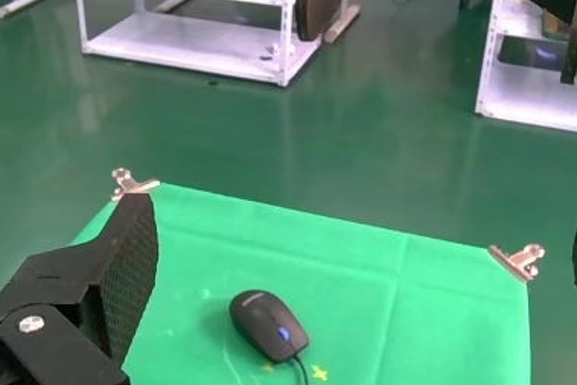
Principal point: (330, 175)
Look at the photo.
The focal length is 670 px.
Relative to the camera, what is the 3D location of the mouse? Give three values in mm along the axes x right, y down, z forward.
(-70, 170, 748)

